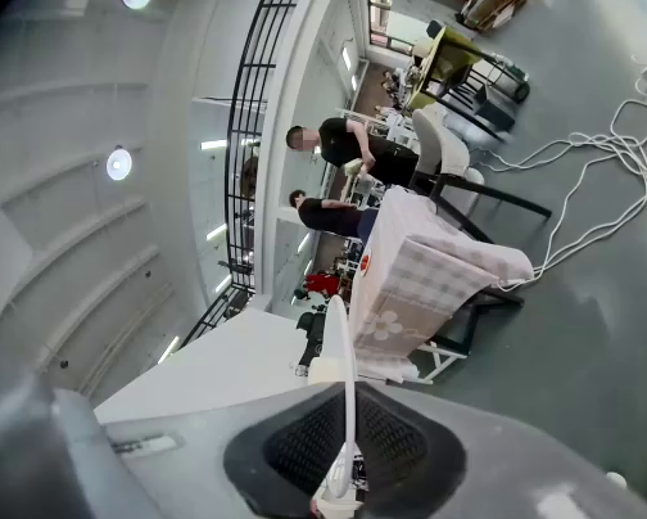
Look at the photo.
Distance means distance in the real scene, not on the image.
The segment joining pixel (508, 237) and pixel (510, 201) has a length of 35 centimeters.
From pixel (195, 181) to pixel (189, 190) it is 26 centimeters.
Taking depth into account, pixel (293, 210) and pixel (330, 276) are 166 centimeters apart.
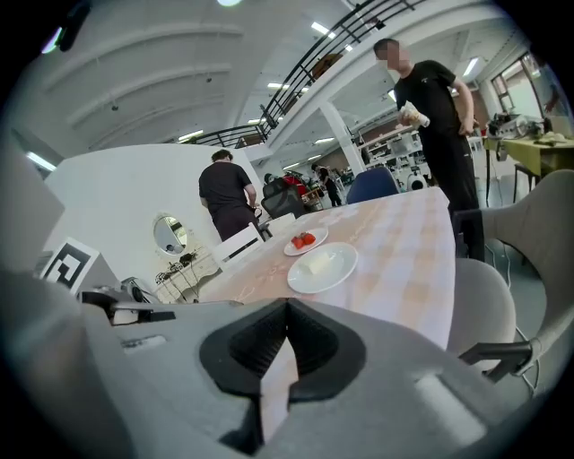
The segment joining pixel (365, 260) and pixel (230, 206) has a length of 119 centimeters.
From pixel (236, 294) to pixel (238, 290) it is 2 centimeters.
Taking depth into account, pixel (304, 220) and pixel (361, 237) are 43 centimeters apart.
